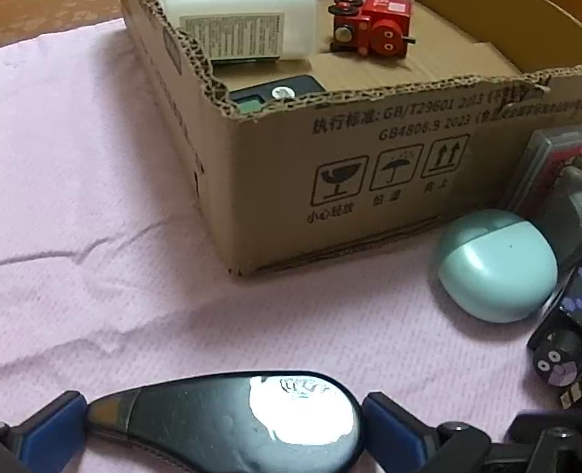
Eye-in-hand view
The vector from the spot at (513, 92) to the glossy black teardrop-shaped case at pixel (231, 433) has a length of 6.1 inches.
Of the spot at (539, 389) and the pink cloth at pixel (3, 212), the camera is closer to the spot at (539, 389).
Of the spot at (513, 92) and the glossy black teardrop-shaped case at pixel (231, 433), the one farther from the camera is the spot at (513, 92).
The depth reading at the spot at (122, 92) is 10.2 inches.
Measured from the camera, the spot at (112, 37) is 12.1 inches away.
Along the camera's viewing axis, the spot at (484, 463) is 3.3 inches out.
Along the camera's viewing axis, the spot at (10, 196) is 7.8 inches out.
